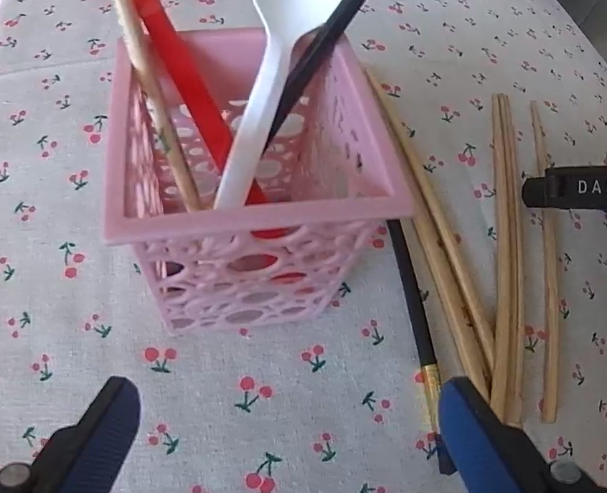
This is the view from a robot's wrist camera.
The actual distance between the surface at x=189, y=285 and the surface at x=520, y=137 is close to 256mm.
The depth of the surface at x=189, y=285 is 136mm.
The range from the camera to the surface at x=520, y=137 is 281mm.
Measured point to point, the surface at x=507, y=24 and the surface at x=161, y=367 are 408mm apart.
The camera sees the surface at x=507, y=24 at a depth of 352mm.
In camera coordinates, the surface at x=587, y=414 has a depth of 197mm.
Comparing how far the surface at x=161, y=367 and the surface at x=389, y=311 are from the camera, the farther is the surface at x=389, y=311.
